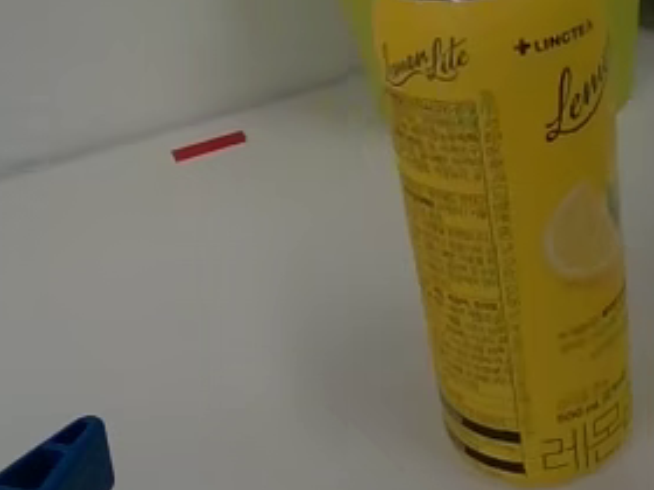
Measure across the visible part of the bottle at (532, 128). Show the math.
Actual size ≈ 5.9 cm
Edge pixels: (395, 151), (612, 115)
Size in the image = √((612 - 395)² + (151 - 115)²) = 220 px
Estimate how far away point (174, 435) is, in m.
0.344
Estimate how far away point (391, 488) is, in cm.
30.5
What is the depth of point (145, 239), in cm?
47.7
